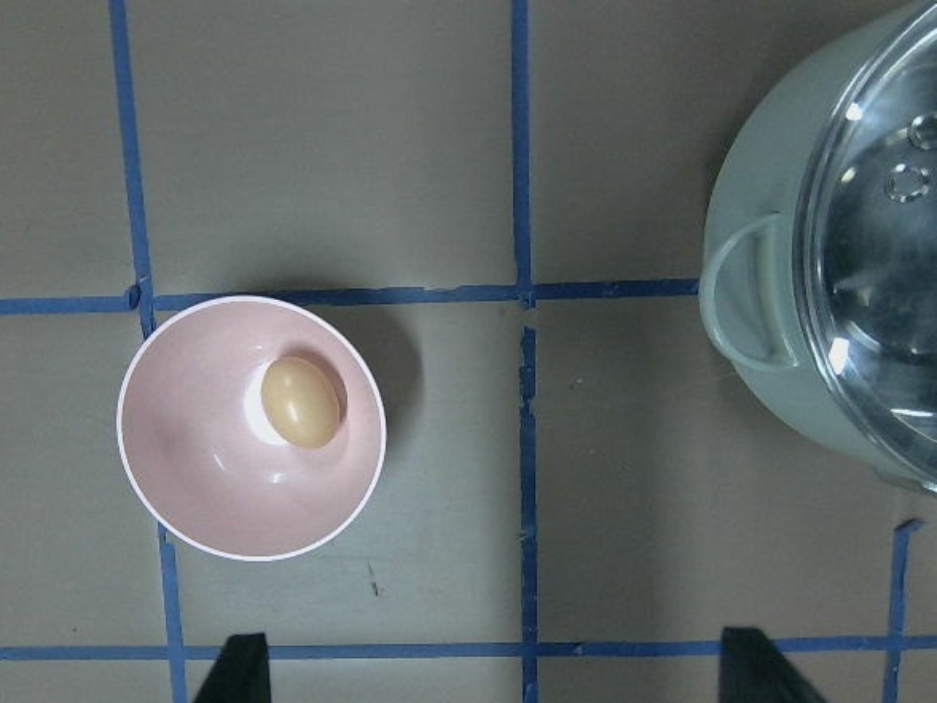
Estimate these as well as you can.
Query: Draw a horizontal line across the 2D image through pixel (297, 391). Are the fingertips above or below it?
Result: below
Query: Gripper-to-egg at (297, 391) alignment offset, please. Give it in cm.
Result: left by 9.5, up by 2.2
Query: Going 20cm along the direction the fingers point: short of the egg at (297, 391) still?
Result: yes
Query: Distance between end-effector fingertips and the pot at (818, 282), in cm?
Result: 24.7
